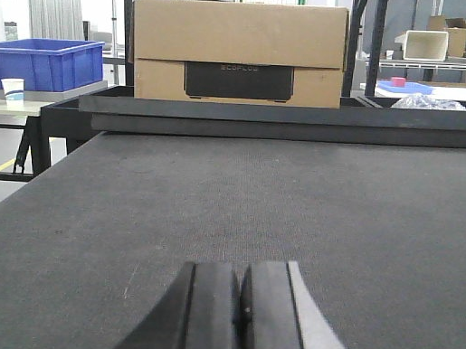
How wide must the gripper open to fit around the cardboard box located at <223, 52> (centimeters)? Just the number. 20.3
Please, the length of the cardboard box located at <223, 52> (centimeters)? Just the number. 44.6
what depth is the cardboard box located at <223, 52> at
In centimeters, please. Just the number. 94.3
